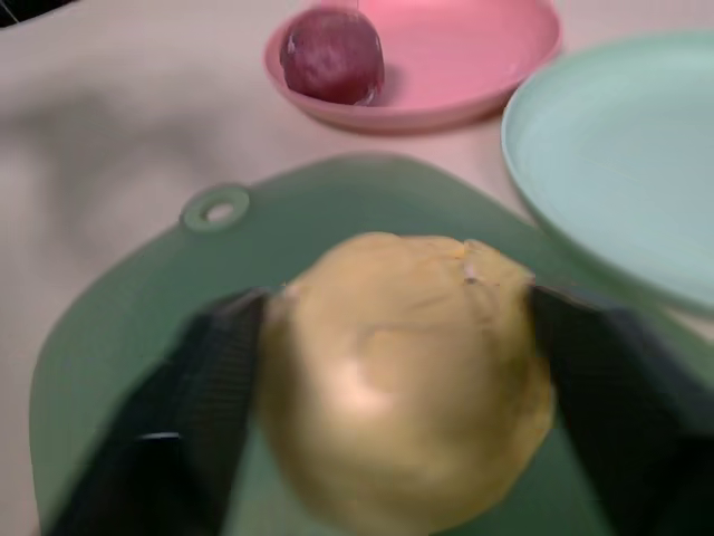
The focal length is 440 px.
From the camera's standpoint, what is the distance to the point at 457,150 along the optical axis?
0.229 metres

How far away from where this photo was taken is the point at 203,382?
65 millimetres

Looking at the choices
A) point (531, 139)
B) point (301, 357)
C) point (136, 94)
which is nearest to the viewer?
point (301, 357)

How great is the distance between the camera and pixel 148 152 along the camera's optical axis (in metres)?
0.272

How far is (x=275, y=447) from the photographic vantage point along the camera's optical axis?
0.299ft

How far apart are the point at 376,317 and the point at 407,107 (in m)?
0.197

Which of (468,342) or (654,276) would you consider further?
(654,276)

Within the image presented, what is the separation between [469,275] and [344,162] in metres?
0.155

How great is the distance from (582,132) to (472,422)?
0.194 m

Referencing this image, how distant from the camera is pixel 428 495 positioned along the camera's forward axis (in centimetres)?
8.1

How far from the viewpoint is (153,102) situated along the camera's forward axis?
310 mm

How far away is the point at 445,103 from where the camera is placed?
239 mm

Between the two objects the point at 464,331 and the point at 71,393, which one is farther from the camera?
the point at 71,393

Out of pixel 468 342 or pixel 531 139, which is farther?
pixel 531 139

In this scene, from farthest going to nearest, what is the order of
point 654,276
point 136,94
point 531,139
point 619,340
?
1. point 136,94
2. point 531,139
3. point 654,276
4. point 619,340

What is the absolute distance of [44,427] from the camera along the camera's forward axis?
0.167 metres

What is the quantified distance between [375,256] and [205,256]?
0.130 meters

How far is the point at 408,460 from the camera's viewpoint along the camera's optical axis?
0.079 metres

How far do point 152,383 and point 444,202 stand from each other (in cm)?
16.7

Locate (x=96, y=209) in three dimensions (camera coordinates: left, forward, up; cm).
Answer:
(14.3, 24.4, 3.3)

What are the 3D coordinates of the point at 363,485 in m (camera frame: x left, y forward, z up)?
(-0.002, 0.081, -0.040)

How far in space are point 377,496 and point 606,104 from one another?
0.774ft

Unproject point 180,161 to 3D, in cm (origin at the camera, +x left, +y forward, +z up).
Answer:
(10.2, 26.1, 6.3)
